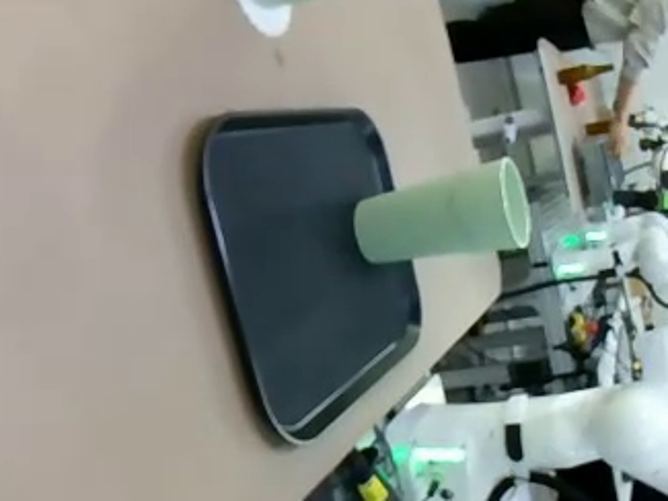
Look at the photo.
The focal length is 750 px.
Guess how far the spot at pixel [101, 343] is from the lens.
0.421 m
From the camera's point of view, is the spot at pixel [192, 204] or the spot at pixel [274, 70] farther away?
The spot at pixel [274, 70]
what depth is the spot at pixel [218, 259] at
0.533 m
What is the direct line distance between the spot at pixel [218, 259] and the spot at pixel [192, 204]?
0.044 m
